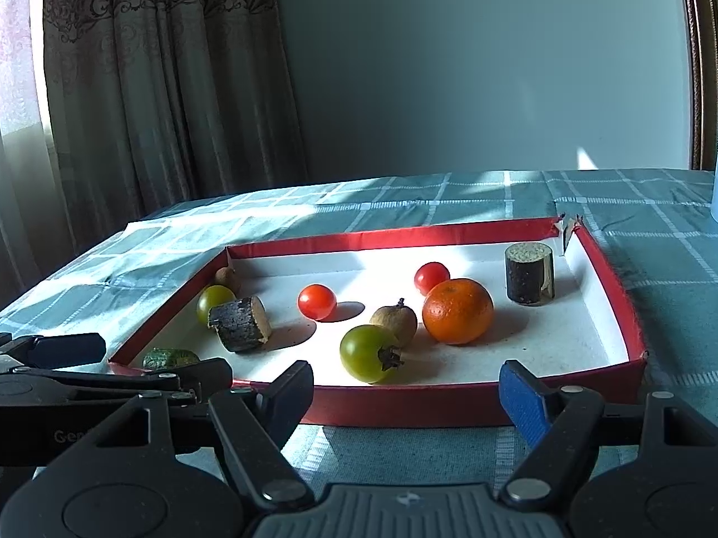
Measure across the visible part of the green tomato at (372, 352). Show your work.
Real size ≈ 3.2 cm
Opposite edges: (341, 359), (398, 347)
Size in the image = √((398 − 341)² + (359 − 347)²) = 58 px
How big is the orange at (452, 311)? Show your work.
Real size ≈ 4.4 cm
Opposite edges: (422, 311), (493, 311)
Size in the image = 493 − 422 = 71 px
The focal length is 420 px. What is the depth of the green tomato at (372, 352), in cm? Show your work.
Distance from the camera = focal length × real size ÷ size in the image = 420 × 3.2 ÷ 58 = 23.2 cm
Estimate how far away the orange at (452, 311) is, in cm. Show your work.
Distance from the camera = focal length × real size ÷ size in the image = 420 × 4.4 ÷ 71 = 26.0 cm
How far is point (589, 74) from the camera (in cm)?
89.2
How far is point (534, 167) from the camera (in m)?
1.072
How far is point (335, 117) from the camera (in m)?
1.284
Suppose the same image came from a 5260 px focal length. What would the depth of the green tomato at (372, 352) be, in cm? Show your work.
Distance from the camera = focal length × real size ÷ size in the image = 5260 × 3.2 ÷ 58 = 290.2 cm
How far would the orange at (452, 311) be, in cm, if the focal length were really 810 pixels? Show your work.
Distance from the camera = focal length × real size ÷ size in the image = 810 × 4.4 ÷ 71 = 50.2 cm
